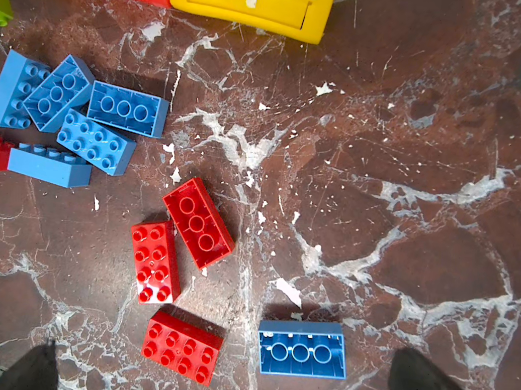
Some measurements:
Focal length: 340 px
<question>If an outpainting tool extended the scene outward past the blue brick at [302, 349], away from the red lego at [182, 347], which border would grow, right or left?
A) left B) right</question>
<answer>B</answer>
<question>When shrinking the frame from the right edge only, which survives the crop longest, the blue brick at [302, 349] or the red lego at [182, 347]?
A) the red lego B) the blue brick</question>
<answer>A</answer>
